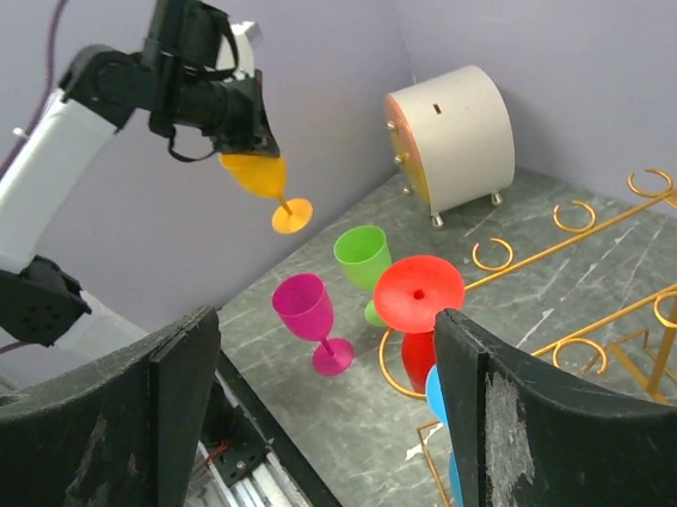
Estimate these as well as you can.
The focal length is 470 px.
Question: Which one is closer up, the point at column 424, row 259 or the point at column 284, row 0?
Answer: The point at column 424, row 259 is closer to the camera.

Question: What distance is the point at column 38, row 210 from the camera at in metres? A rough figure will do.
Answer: It's about 0.45m away.

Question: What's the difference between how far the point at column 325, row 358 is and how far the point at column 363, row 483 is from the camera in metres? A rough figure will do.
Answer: 0.16m more distance.

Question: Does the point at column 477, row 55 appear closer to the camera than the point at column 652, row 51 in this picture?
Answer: nope

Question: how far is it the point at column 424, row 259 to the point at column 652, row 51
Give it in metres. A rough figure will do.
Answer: approx 0.52m

